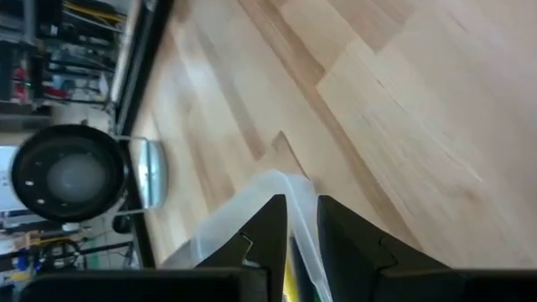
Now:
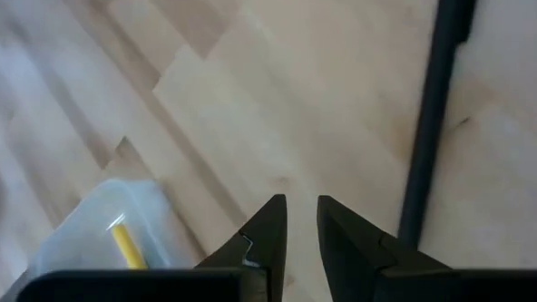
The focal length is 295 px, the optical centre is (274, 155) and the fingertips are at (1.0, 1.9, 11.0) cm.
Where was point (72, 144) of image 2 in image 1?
[232, 136]
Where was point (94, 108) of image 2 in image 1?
[256, 104]
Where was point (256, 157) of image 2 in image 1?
[433, 163]
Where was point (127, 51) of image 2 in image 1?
[295, 49]
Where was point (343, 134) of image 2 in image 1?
out of view
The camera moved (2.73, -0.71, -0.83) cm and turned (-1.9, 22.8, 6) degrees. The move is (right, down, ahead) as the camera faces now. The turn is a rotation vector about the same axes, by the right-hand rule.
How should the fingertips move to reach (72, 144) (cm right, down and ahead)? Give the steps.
In image 1: (232, 136)
Lens distortion: small, but the shift is too small to rely on once the turn is undone
Estimated depth ≈ 25.2 cm
Right of the camera ≈ -17.5 cm
Down from the camera ≈ -1.0 cm
Offset = (right, down, depth) - fingertips = (-17.5, -1.0, 25.2) - (1.0, 1.9, 11.0) = (-18.5, -2.9, 14.2) cm
Would the fingertips close on that exact spot? no
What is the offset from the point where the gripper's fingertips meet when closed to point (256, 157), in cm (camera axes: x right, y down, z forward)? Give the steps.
In image 1: (433, 163)
Lens distortion: small
Without the rotation = (433, 163) rotated by (1.9, -22.8, -6) degrees = (302, 144)
Disparity in x = 302 - 256 = 46 px
Pixels from centre = 302 - 274 = 28 px
Depth = (focal length × move right - pixels from centre × move ahead) / disparity = (295 × 2.73 - 28 × (-0.83)) / 46 = (805.35 - (-23.24)) / 46 = 828.59 / 46 = 18.0 cm
Right of the camera = (x - centre x) × depth / focal length = (256 - 274) × 18.0 / 295 = -1.1 cm
Down from the camera = (y - centre y) × depth / focal length = (157 - 155) × 18.0 / 295 = 0.1 cm
Offset = (right, down, depth) - fingertips = (-1.1, 0.1, 18.0) - (1.0, 1.9, 11.0) = (-2.1, -1.8, 7.0) cm
Would the fingertips close on that exact spot? no
